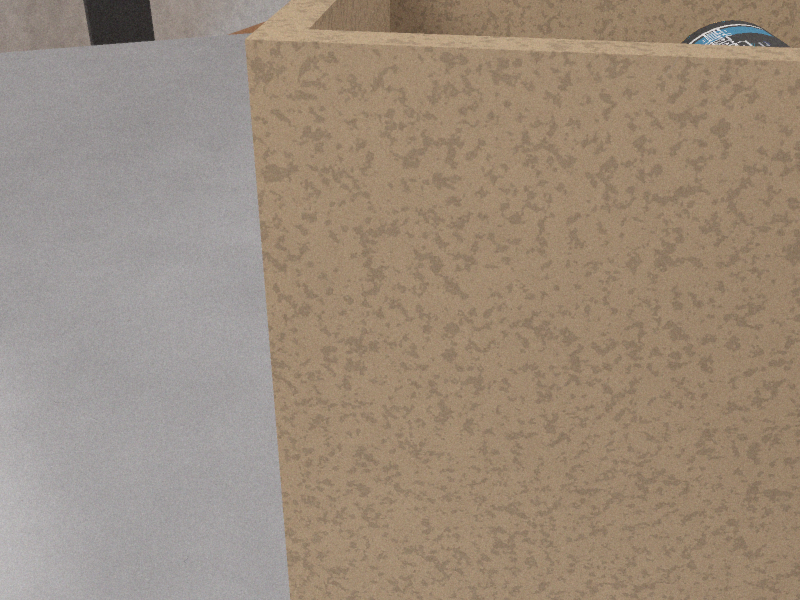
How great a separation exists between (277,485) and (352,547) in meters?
0.09

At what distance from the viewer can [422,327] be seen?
260 mm

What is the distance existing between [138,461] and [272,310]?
18.3 cm

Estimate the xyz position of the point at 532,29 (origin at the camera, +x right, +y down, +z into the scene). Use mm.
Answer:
(61, -125, 392)

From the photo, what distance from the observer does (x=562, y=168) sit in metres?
0.23

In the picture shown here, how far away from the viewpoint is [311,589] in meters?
0.33

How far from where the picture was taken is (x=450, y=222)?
241 millimetres

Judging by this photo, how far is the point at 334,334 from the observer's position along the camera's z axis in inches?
10.45

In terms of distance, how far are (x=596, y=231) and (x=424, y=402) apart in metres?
0.08

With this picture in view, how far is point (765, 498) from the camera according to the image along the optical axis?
0.28 meters

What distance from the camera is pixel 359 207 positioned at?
0.24 meters

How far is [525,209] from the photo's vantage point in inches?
9.31

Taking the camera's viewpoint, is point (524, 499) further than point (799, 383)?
Yes

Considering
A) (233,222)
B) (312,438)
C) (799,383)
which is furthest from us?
(233,222)

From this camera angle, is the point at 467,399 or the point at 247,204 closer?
the point at 467,399

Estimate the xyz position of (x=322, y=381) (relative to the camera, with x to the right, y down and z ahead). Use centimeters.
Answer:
(-2.5, 2.6, 27.5)

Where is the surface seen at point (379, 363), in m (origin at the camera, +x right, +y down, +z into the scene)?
(-0.007, 0.020, 0.269)

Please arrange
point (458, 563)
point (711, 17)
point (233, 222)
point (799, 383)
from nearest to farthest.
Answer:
point (799, 383)
point (458, 563)
point (711, 17)
point (233, 222)

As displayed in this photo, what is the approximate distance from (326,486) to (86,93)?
0.76 m

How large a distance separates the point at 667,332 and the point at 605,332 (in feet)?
0.06

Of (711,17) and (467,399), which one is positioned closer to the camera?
(467,399)

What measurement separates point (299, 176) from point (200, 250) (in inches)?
14.87

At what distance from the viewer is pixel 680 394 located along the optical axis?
26.1 centimetres
